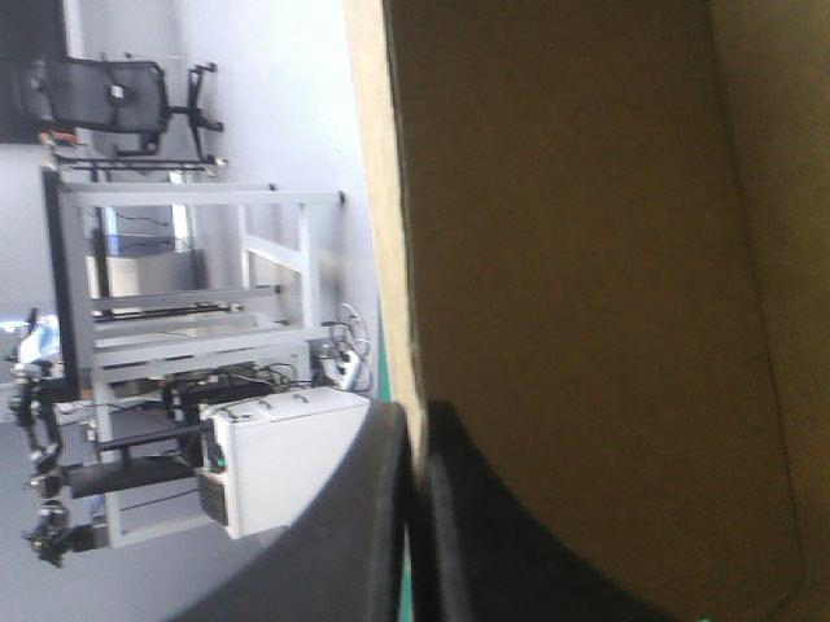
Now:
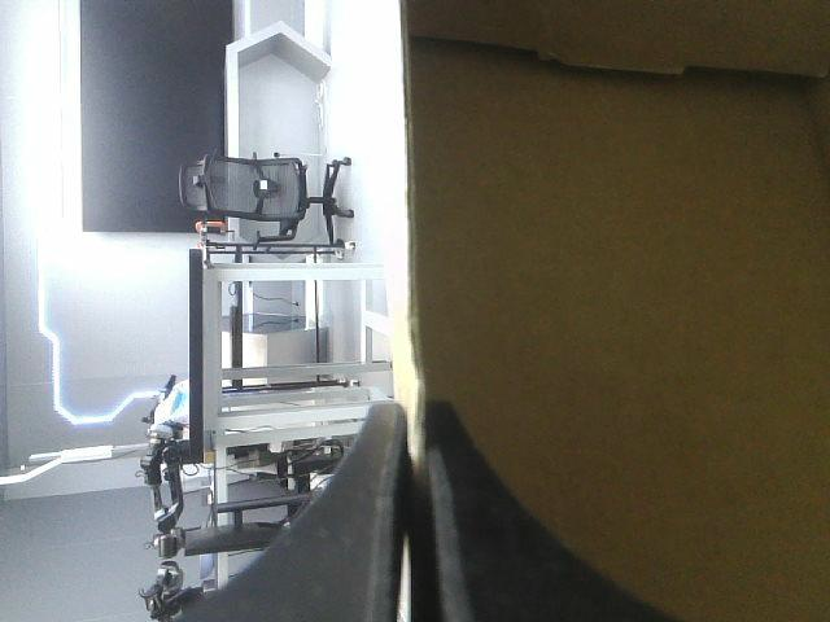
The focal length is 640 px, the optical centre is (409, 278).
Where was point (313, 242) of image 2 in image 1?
[179, 158]
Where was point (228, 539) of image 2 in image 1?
[119, 478]
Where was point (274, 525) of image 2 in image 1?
[164, 458]
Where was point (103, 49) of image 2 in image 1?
out of view
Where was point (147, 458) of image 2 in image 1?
[15, 399]
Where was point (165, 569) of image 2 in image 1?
[48, 509]
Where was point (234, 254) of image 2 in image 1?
[88, 170]
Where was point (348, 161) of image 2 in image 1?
[213, 67]
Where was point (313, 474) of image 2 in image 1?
[202, 405]
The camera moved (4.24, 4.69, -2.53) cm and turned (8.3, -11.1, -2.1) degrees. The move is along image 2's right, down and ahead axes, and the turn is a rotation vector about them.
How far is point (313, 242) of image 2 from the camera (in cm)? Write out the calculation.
Match in image 1: (179, 158)
Lens distortion: small
Corrected for the turn = (179, 158) rotated by (-8.3, 11.1, 2.1) degrees = (317, 250)
Disparity in y = 250 - 242 = 8 px, too small to triangulate
Depth by eye ~ 407.5 cm
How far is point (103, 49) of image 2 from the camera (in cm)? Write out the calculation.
Match in image 1: out of view, so can't triangulate
Depth by eye ~ 402.5 cm
